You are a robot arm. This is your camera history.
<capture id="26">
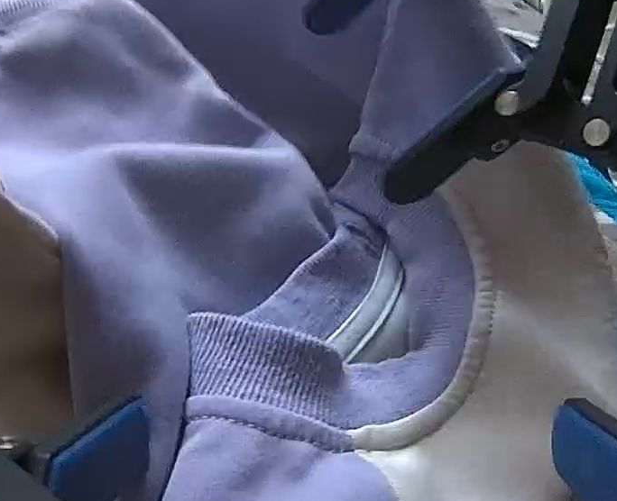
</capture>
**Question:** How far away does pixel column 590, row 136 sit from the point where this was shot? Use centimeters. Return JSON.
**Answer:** {"estimate_cm": 14.6}

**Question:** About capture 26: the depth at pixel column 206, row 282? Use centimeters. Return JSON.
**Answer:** {"estimate_cm": 20.1}

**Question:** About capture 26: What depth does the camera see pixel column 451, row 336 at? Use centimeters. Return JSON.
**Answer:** {"estimate_cm": 20.9}

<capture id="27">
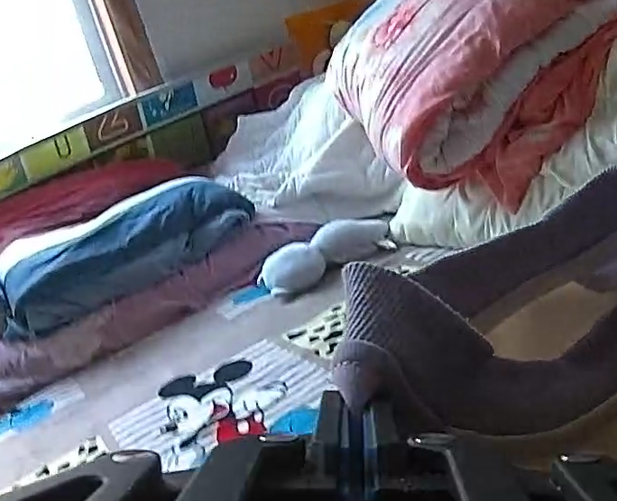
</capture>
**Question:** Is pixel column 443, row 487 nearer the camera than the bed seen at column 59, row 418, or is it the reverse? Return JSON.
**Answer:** {"estimate": "pixel column 443, row 487"}

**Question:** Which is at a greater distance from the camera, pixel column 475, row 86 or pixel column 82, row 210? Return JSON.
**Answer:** {"estimate": "pixel column 82, row 210"}

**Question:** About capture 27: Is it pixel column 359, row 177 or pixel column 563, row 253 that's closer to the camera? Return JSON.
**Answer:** {"estimate": "pixel column 563, row 253"}

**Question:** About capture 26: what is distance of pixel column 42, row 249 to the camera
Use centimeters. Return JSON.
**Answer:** {"estimate_cm": 14.4}

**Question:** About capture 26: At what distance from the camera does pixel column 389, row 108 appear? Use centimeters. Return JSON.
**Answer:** {"estimate_cm": 24.8}

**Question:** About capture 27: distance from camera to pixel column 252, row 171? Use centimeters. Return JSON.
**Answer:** {"estimate_cm": 160.6}

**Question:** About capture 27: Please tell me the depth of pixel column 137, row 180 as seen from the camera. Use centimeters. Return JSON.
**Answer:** {"estimate_cm": 164.8}

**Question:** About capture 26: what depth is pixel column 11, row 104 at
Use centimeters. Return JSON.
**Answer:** {"estimate_cm": 23.7}

